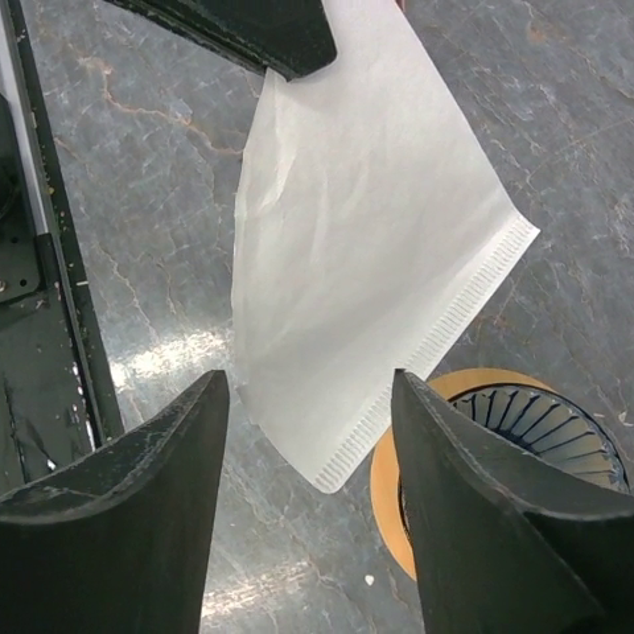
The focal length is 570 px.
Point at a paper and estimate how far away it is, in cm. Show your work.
Location: (386, 234)
Endpoints: (237, 366), (449, 95)
Size in the image = √((449 − 237)² + (366 − 95)²) = 344 px
True size ≈ 9.5 cm
Depth = focal length × true size / size in the image = 570 × 9.5 / 344 = 15.7 cm
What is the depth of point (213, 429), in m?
0.127
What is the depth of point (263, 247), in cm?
14.2
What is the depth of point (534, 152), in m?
0.474
